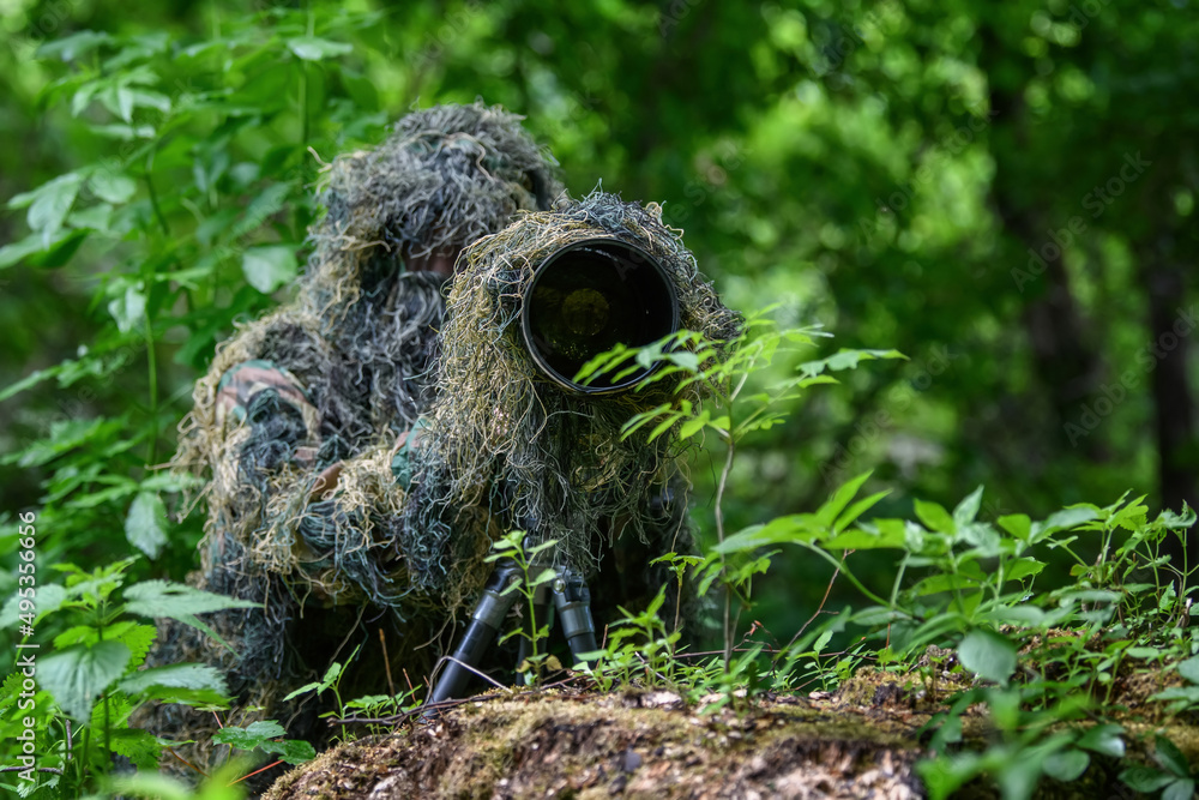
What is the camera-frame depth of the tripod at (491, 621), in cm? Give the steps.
Edges: (427, 701), (596, 643)
Physical span parallel to the image plane ≈ 20.7 cm
Span in the image = sqrt((596 - 427)^2 + (701 - 643)^2) = 179 px
Focal length ≈ 4490 px
Depth = focal length * physical span / span in the image = 4490 * 20.7 / 179 = 519.2 cm
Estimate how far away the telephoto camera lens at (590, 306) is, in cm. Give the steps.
Edges: (521, 315), (679, 315)
Physical span parallel to the image plane ≈ 17.8 cm
Span in the image = 679 - 521 = 158 px
Depth = focal length * physical span / span in the image = 4490 * 17.8 / 158 = 505.8 cm
